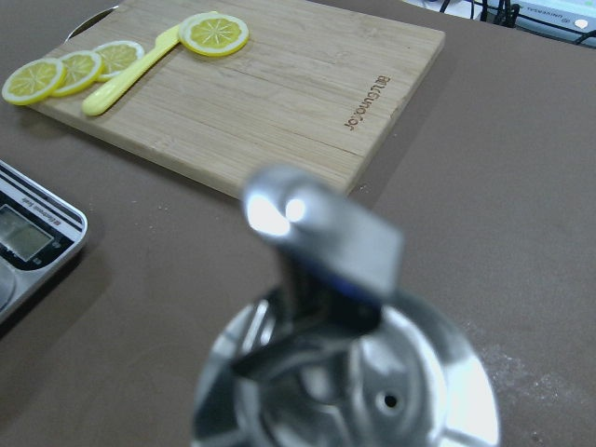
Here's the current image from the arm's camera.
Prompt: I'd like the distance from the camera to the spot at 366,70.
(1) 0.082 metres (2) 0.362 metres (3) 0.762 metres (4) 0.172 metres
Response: (2)

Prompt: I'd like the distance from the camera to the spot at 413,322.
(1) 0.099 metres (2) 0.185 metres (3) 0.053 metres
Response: (2)

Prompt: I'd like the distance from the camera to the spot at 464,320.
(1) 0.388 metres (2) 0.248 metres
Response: (2)

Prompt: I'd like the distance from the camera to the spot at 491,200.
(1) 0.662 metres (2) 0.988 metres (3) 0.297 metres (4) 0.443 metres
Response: (3)

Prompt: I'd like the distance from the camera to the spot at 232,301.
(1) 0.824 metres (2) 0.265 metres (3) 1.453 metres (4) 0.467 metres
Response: (2)

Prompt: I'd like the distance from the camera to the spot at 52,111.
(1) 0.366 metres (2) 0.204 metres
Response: (1)

